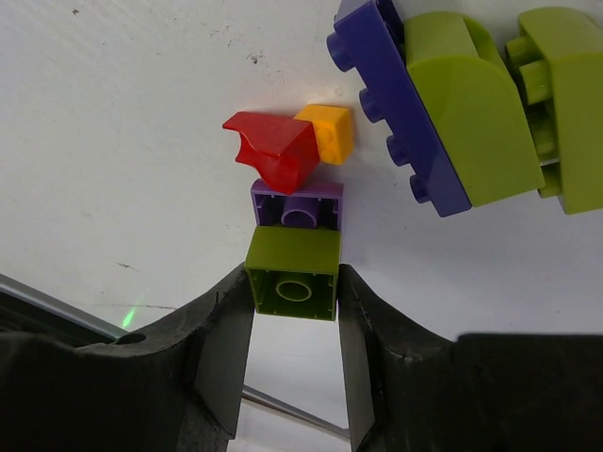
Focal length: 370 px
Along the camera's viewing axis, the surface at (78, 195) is 7.0 inches out.
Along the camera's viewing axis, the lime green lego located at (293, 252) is 5.1 inches out.
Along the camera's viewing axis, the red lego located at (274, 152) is 4.3 inches out.
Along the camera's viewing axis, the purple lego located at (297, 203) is 5.1 inches out.
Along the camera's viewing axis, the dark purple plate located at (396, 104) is 3.5 inches out.
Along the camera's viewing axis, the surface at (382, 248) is 6.7 inches out.
